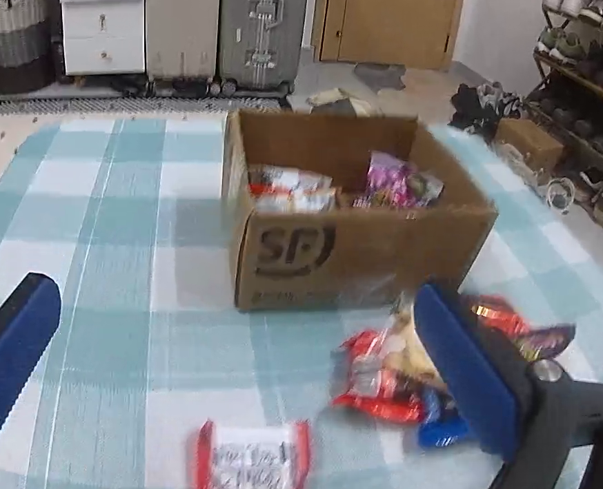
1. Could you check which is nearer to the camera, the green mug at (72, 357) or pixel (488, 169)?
I don't see the green mug anywhere in the frame.
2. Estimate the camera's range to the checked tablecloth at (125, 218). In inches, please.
16.0 in
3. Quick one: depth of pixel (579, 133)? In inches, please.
55.3 in
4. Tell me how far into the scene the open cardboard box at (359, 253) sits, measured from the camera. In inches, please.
12.6 in
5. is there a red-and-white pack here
yes
